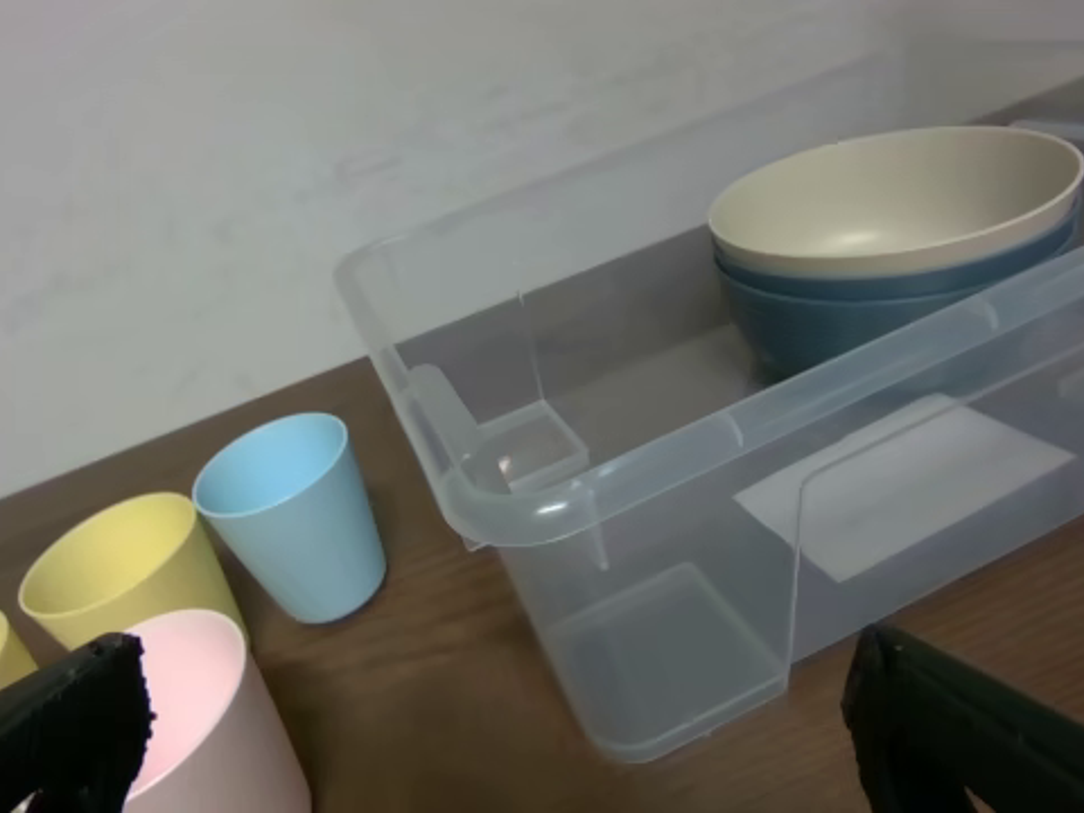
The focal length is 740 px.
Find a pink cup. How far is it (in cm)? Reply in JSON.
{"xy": [222, 766], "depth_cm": 21.8}
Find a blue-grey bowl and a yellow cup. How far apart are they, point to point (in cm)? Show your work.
Blue-grey bowl: pixel (854, 290), depth ≈ 32.3 cm
Yellow cup: pixel (111, 554), depth ≈ 34.5 cm
Offset in the image plane ≈ 36.1 cm
Depth offset = 34.5 - 32.3 = 2.2 cm
Total distance = √(offset in the image plane² + depth offset²) = √(36.1² + 2.2²) = 36.2 cm
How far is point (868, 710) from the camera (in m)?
0.080
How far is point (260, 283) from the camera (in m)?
0.575
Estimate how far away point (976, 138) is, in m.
0.389
